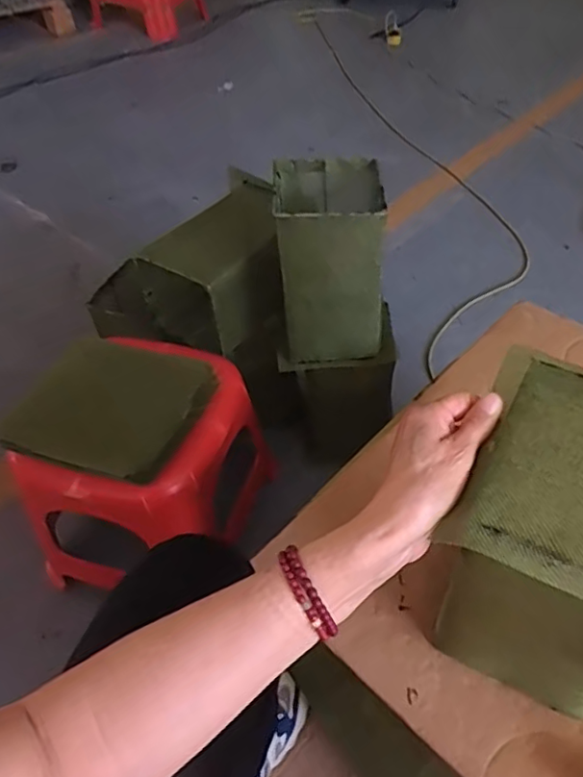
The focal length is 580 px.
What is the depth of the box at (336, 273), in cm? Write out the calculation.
Opposite edges: (331, 157), (331, 362)
Real span: about 30.0 cm
Apparent span = 362 - 157 = 205 px
Depth = focal length * real span / apparent span = 580 * 30.0 / 205 = 84.9 cm
